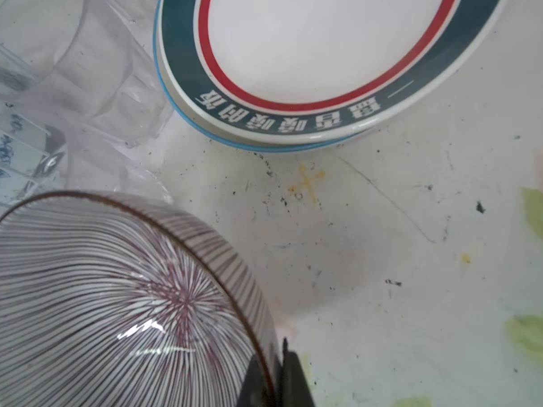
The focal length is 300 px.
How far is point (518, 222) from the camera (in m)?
0.155
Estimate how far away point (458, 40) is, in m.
0.136
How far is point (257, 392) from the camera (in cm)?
7.3
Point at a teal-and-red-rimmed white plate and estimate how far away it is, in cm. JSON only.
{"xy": [319, 18], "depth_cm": 18.7}
